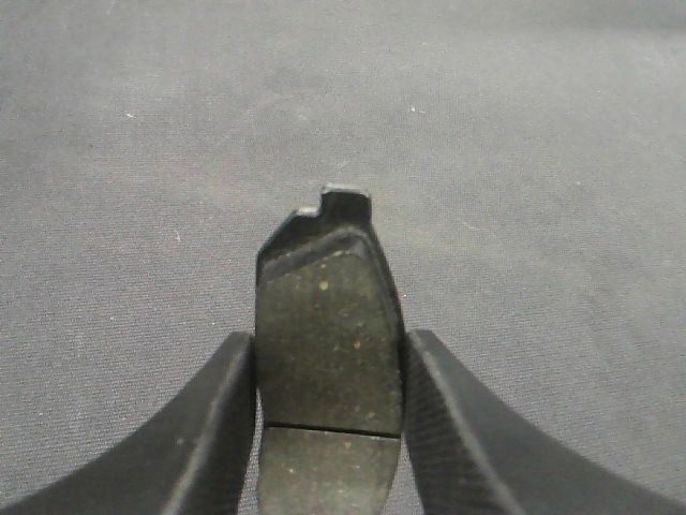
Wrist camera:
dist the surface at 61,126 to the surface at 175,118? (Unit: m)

0.092 m or so.

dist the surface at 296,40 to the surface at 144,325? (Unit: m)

0.364 m or so.

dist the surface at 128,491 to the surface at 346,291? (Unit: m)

0.059 m or so.

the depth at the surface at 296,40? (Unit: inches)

The surface at 296,40 sits about 22.9 in away.

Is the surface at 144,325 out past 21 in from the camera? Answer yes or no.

No

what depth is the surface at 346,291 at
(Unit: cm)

Approximately 11.4 cm.

